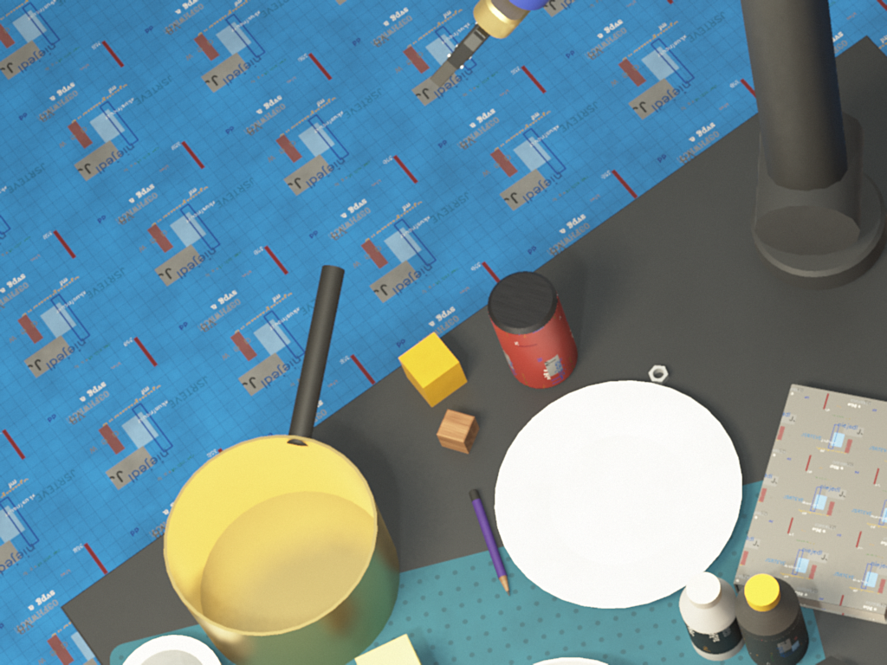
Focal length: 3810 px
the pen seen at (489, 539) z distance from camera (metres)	3.54
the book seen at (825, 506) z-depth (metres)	3.48
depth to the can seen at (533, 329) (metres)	3.51
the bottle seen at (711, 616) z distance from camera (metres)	3.38
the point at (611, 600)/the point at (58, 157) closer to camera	point at (611, 600)
